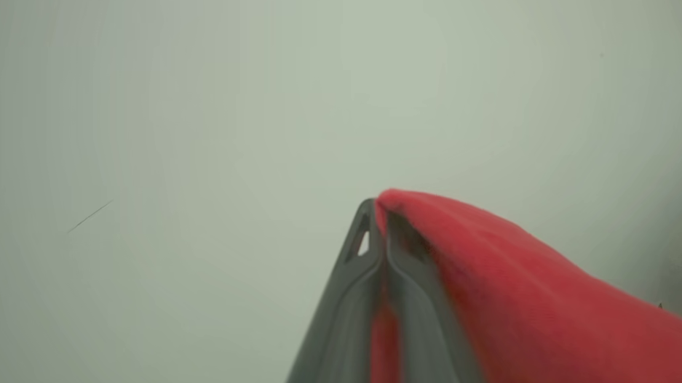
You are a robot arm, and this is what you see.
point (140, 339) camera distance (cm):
53.7
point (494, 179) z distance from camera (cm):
63.8
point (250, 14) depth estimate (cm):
57.5
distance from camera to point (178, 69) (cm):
55.6
